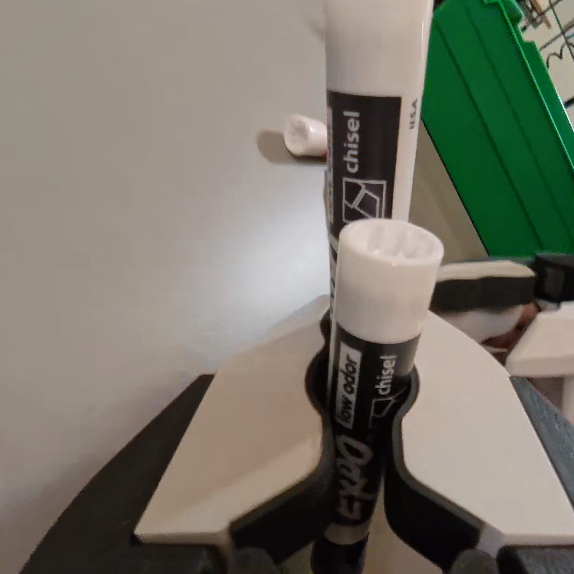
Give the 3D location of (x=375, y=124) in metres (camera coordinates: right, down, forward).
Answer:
(0.017, -0.028, 0.079)

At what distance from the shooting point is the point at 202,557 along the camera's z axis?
0.06 m

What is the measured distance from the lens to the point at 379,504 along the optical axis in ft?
0.61

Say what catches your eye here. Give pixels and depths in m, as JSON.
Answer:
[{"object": "red marker", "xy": [300, 139], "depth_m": 0.247}, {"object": "grey table", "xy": [76, 149], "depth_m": 0.167}, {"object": "green bin", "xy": [496, 127], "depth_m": 0.377}, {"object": "taller marker", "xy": [372, 105], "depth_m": 0.078}]

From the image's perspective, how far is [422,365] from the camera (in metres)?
0.09

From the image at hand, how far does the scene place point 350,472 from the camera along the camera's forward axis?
0.314 ft

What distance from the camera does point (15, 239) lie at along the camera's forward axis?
5.58 inches

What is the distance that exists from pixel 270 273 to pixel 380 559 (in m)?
0.14

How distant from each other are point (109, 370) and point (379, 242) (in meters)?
0.10

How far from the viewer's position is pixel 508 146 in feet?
1.23

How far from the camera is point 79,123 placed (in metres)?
0.17

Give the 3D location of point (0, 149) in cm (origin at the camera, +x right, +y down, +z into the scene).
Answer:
(-8.0, -3.8, 15.1)

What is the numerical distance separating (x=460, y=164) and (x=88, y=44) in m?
0.33

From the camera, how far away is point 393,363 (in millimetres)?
79

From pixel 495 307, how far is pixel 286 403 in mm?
157
